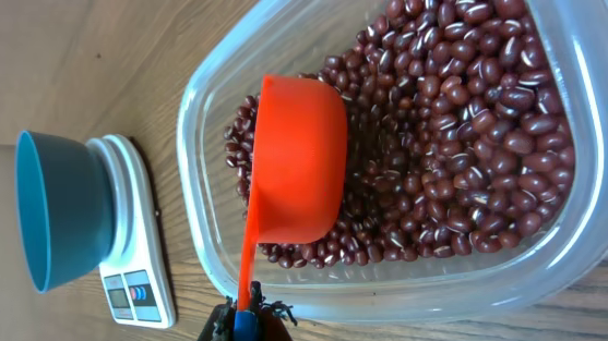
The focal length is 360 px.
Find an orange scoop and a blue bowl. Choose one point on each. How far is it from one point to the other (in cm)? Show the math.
Orange scoop: pixel (298, 169), depth: about 11.1 cm
Blue bowl: pixel (63, 186), depth: about 31.0 cm
Difference in the image plane: about 18.2 cm
Depth difference = 31.0 - 11.1 = 19.9 cm
Distance = sqrt(difference in the image plane^2 + depth difference^2) = sqrt(18.2^2 + 19.9^2) = 27.0 cm
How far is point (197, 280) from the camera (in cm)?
32.3
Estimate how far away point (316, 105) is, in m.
0.116
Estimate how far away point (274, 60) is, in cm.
15.5
